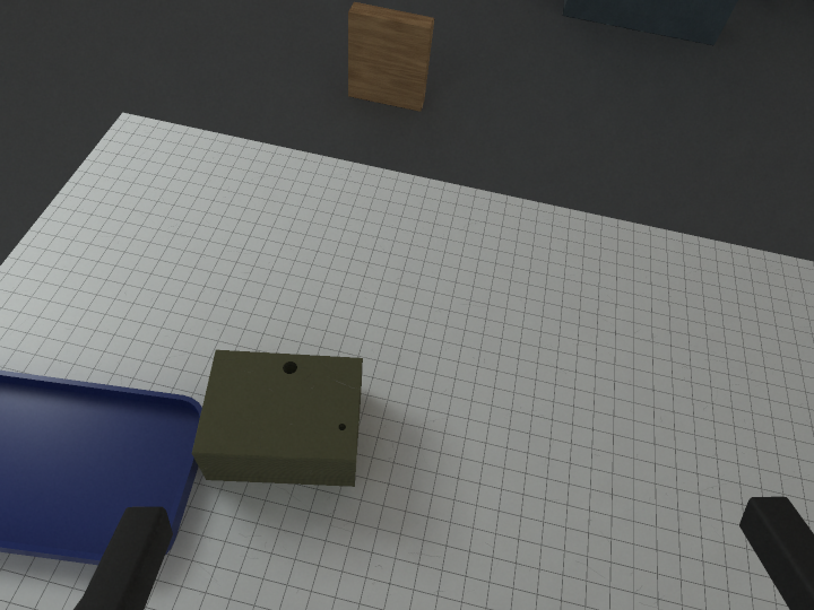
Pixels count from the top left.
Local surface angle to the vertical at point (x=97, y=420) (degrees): 90 degrees
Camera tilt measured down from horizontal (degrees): 55 degrees
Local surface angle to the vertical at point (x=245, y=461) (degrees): 1 degree
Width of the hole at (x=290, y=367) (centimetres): 0.9 centimetres
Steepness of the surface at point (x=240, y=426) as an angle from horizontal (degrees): 0 degrees
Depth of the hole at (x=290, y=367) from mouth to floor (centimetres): 1.3 centimetres
